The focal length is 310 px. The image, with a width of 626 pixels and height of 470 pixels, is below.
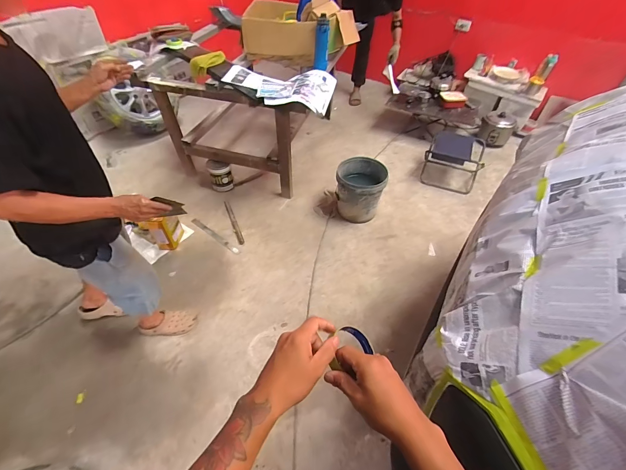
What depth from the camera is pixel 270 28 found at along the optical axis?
1.697 metres

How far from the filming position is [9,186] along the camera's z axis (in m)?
0.669

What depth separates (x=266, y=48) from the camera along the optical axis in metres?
1.774

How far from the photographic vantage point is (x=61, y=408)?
50.27 inches

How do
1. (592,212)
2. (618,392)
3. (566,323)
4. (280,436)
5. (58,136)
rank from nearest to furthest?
(618,392), (566,323), (592,212), (58,136), (280,436)

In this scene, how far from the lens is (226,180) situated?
2087mm

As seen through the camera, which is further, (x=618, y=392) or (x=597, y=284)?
(x=597, y=284)

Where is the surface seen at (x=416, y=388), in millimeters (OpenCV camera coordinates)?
(211, 311, 622)

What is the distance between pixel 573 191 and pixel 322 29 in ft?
4.777

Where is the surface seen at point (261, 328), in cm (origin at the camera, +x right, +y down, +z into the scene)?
(-24.4, 44.0, 144.6)

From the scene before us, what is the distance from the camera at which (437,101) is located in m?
2.422

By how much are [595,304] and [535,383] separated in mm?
142

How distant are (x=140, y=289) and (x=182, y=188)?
1.211m

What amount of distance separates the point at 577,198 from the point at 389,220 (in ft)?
4.587

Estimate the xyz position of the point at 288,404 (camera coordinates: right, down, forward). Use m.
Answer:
(-0.029, 0.200, 0.361)

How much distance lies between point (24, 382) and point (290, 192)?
161.8 cm

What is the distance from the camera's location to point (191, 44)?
73.71 inches

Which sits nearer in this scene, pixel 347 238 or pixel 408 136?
pixel 347 238

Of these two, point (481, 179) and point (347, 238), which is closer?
point (347, 238)

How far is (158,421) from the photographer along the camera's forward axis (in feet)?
4.018

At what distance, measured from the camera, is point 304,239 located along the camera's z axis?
1.845 meters

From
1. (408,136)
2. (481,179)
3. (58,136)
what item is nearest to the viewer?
(58,136)

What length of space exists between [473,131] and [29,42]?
3163 mm
